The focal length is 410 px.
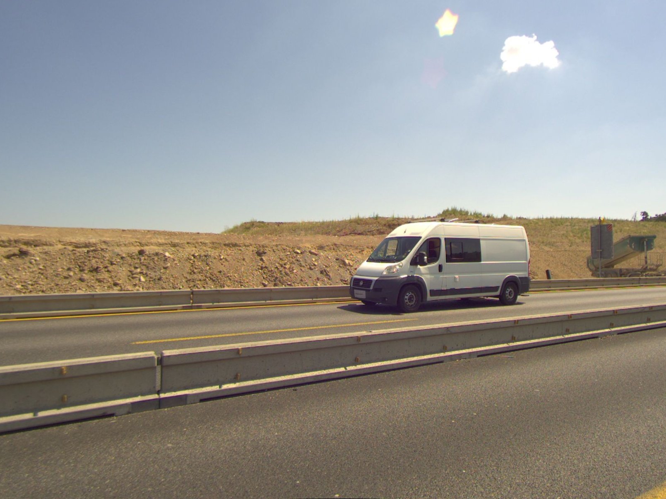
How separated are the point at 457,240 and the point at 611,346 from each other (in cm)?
545

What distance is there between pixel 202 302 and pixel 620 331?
967 cm

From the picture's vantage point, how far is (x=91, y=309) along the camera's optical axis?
9785mm

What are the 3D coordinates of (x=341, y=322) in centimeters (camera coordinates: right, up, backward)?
(19, -148, -856)

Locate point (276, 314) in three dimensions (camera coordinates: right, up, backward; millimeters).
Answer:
(-1293, -1456, -9472)

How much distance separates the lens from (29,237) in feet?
107

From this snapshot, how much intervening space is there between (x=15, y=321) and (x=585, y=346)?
10.6m

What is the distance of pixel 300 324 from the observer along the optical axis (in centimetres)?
835

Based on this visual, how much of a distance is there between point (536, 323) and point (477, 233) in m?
5.54

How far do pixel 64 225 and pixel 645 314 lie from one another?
3971 cm

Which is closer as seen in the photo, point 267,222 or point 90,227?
point 90,227

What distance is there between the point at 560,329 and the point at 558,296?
8388 millimetres

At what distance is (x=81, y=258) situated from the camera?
48.8 ft

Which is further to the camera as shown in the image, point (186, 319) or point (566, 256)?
point (566, 256)

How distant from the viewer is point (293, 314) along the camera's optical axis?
9708 mm

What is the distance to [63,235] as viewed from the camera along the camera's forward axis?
33741 millimetres

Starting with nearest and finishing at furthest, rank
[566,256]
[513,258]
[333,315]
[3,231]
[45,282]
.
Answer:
[333,315] < [513,258] < [45,282] < [3,231] < [566,256]

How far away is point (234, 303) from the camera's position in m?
11.4

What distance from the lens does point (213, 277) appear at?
15.8 meters

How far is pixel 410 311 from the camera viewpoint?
33.8ft

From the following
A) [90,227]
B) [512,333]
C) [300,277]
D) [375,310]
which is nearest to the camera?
[512,333]

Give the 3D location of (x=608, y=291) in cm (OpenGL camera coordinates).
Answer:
(1133, -165, -1660)
